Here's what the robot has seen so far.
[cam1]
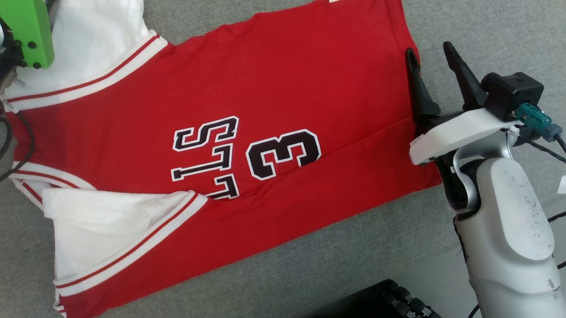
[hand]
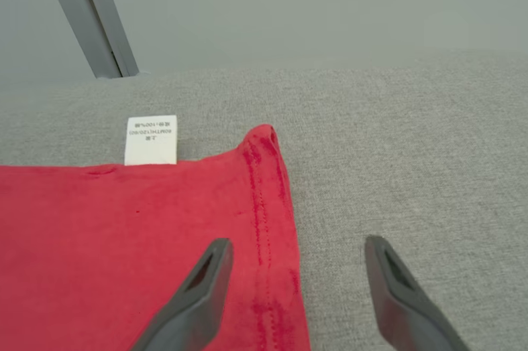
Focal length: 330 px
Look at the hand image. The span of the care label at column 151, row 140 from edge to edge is 3 centimeters.
